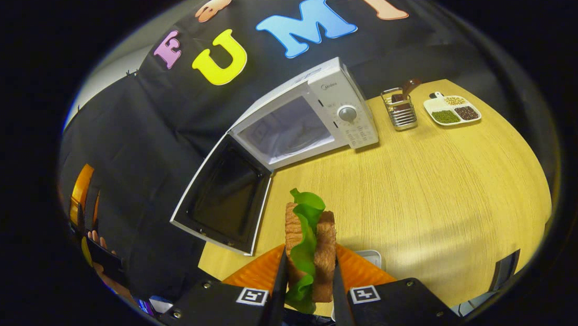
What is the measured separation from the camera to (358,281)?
68 millimetres

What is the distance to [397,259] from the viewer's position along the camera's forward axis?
0.182 meters

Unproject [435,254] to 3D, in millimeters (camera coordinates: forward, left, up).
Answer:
(140, -221, -155)

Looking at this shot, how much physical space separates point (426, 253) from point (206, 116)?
3.685ft

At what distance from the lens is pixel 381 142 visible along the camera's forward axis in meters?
0.391

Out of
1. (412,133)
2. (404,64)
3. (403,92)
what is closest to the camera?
(403,92)

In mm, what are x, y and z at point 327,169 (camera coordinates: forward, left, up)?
(447, -106, -21)

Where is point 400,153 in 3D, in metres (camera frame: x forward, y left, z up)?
(0.326, -0.258, 0.032)

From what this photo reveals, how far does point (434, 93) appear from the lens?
0.351 m

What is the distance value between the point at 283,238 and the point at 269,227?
0.071m

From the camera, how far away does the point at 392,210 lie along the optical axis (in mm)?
252

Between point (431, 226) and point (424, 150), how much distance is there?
196 mm

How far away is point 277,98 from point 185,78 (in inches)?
31.02

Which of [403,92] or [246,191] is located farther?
[246,191]

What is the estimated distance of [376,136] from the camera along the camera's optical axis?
0.376 metres

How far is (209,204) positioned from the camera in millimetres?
349

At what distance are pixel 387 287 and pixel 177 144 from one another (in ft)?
4.301

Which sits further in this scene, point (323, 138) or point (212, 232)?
point (323, 138)

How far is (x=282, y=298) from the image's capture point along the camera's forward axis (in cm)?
6.5

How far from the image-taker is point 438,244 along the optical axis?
0.149m

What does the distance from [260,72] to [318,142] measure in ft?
1.568

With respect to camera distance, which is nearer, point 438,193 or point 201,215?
point 438,193

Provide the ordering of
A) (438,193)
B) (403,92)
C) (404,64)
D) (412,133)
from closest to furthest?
(438,193) < (403,92) < (412,133) < (404,64)
